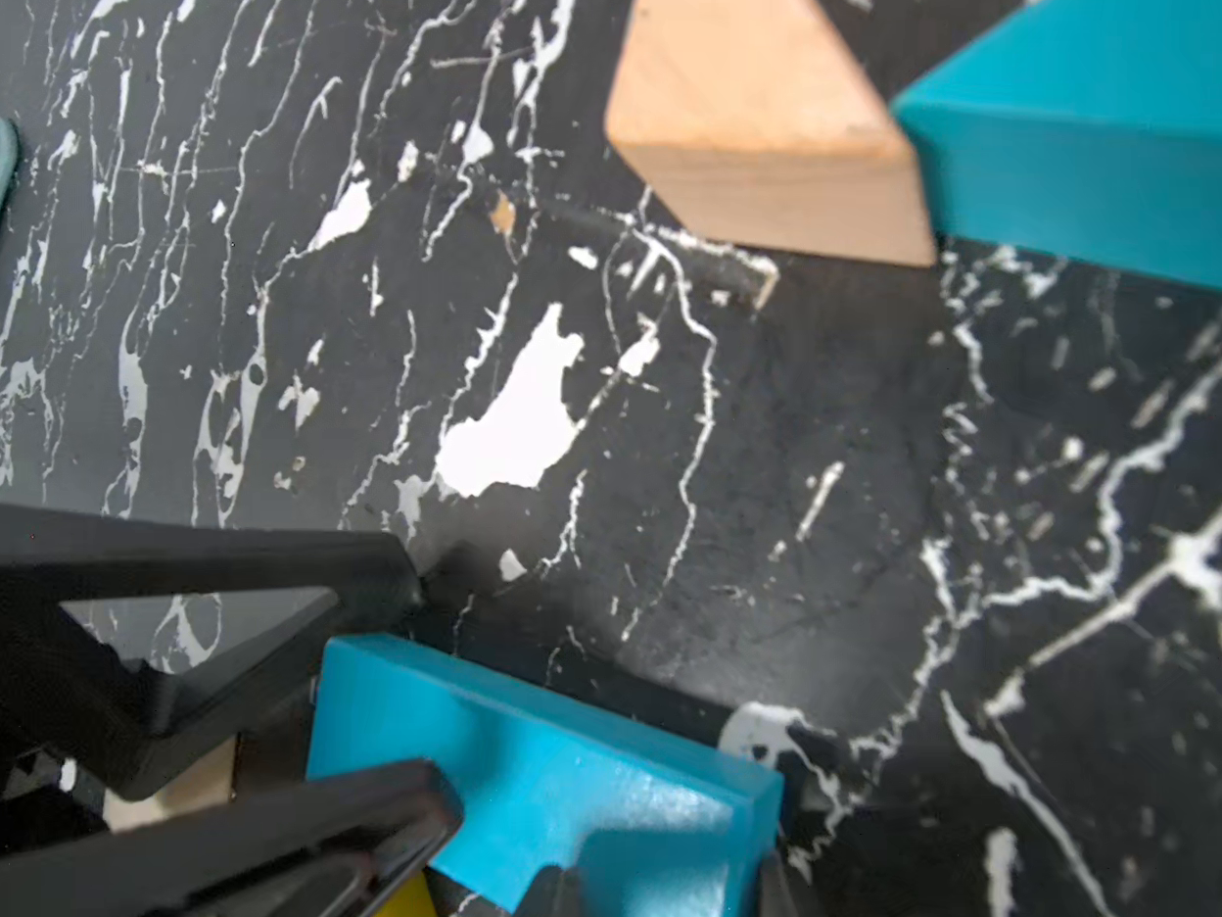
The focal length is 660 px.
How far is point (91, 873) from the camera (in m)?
0.071
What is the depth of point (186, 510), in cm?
18.1
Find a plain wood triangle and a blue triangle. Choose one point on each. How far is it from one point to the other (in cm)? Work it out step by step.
Plain wood triangle: pixel (747, 116), depth ≈ 7.8 cm
Blue triangle: pixel (1159, 128), depth ≈ 5.9 cm
Gap across the image ≈ 3.7 cm
Depth gap = 7.8 - 5.9 = 1.9 cm
Straight-line distance = sqrt(gap across the image^2 + depth gap^2) = sqrt(3.7^2 + 1.9^2) = 4.2 cm
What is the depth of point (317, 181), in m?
0.162
